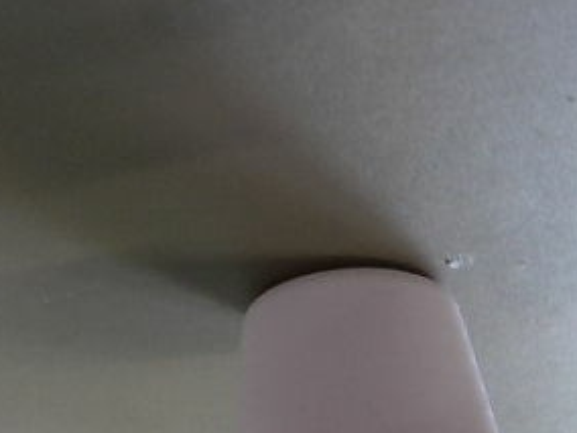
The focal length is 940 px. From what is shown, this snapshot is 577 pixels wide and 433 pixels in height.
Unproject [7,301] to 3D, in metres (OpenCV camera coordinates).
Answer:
(-0.076, 0.023, 0.254)

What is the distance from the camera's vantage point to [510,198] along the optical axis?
8.42 inches

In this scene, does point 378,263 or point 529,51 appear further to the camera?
point 378,263

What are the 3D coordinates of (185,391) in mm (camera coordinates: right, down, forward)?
(-36, 60, 331)

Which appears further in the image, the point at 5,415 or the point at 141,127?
the point at 5,415

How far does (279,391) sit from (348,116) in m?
0.076

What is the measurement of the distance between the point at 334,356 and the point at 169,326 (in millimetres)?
67

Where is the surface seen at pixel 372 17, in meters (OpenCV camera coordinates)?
(0.014, -0.033, 0.153)

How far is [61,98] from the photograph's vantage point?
0.169 metres

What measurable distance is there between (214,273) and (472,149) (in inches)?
3.18

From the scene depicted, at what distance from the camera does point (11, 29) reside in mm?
150

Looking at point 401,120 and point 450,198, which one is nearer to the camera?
point 401,120

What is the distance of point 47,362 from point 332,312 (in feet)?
0.368

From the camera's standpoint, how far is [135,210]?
0.210 meters

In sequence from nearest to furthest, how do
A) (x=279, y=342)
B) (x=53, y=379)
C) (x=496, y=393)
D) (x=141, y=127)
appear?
(x=141, y=127) → (x=279, y=342) → (x=53, y=379) → (x=496, y=393)

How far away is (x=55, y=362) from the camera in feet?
0.984

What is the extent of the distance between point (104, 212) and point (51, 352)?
9.7cm

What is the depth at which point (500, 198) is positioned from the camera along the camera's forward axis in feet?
0.701

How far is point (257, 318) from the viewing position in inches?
9.72

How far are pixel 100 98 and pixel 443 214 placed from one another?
0.088 m

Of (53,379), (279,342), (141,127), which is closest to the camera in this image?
(141,127)

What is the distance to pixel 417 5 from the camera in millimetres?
151

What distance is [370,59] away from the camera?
0.537 feet
